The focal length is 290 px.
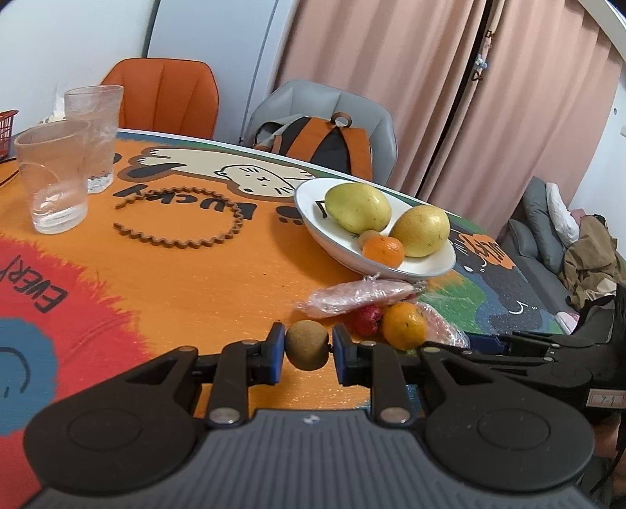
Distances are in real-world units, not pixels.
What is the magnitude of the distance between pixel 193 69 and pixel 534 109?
6.500ft

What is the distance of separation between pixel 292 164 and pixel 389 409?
0.516m

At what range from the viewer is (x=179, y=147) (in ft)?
1.515

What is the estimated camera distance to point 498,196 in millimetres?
1690

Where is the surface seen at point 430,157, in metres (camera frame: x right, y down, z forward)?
(0.706, -0.604, 1.528)

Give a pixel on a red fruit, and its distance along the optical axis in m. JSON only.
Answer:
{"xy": [366, 319], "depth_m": 0.223}

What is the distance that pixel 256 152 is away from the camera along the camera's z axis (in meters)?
0.534

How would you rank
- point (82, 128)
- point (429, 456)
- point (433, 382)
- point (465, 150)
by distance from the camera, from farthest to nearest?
1. point (465, 150)
2. point (82, 128)
3. point (433, 382)
4. point (429, 456)

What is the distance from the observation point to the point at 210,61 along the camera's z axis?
874 mm

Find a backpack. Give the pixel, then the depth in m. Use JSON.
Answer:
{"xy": [321, 144], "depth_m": 0.778}

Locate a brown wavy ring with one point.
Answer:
[180, 219]

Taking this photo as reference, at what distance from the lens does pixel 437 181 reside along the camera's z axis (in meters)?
1.625

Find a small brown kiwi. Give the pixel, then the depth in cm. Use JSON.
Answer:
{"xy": [306, 345], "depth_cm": 13.4}

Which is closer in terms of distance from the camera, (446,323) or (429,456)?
(429,456)

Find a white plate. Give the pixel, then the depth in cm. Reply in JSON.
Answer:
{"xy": [336, 246], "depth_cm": 26.2}

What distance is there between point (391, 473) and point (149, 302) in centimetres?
20.5

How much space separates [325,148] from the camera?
30.60 inches

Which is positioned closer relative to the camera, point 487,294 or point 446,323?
point 446,323

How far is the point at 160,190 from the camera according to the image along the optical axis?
317 millimetres

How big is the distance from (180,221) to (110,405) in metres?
0.262

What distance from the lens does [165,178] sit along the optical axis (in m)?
0.355

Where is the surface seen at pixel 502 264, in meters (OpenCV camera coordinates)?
(0.370, 0.006, 0.469)
